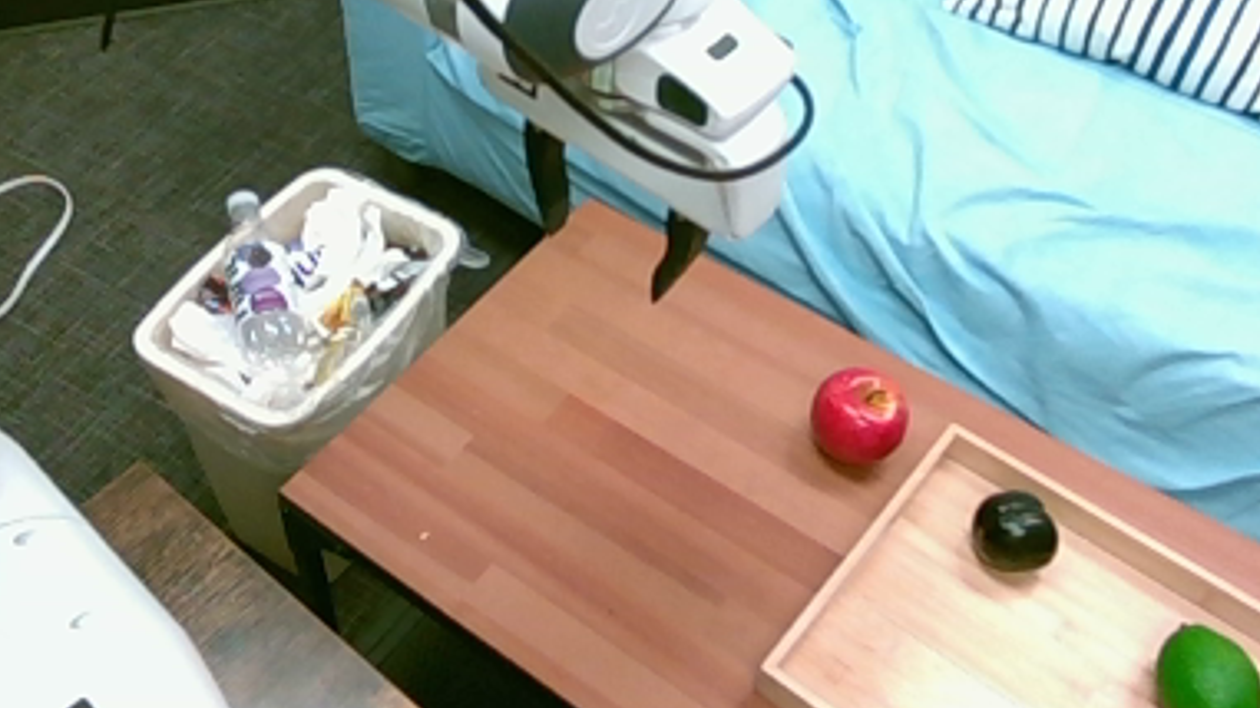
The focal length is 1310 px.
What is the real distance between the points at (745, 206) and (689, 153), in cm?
4.2
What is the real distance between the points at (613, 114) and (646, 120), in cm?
2.2
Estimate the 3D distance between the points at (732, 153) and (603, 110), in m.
0.094
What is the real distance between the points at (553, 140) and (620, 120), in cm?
7.5
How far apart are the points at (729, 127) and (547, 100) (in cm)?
13.6
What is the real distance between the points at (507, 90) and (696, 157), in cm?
14.2
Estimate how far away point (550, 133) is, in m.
0.803
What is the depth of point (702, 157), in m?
0.709
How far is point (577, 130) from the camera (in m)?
0.771
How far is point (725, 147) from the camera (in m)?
0.678
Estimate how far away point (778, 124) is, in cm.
69.4
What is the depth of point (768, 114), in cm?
68.9
